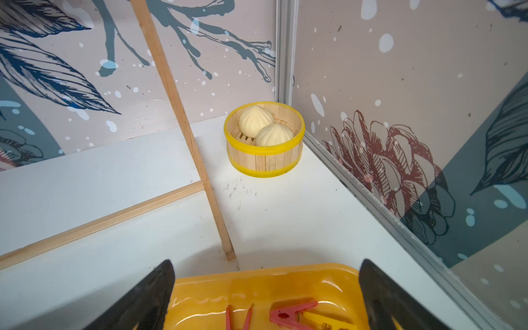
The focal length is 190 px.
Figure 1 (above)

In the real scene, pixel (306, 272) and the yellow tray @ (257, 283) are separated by 0.052 meters, point to point.
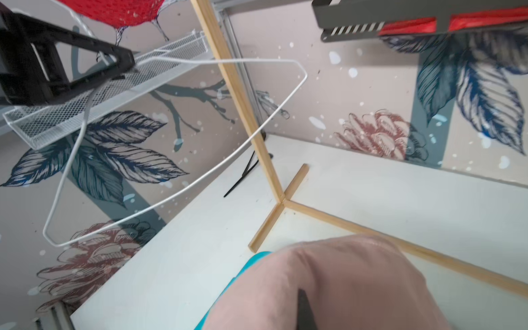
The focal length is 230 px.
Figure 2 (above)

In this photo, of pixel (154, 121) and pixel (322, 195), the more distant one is pixel (154, 121).
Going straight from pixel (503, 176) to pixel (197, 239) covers 0.743 meters.
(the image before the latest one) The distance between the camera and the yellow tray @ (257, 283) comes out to 0.192 meters.
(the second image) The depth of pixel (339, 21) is 0.363 meters.
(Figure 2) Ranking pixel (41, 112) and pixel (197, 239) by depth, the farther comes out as pixel (197, 239).
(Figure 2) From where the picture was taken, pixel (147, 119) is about 0.656 meters away.
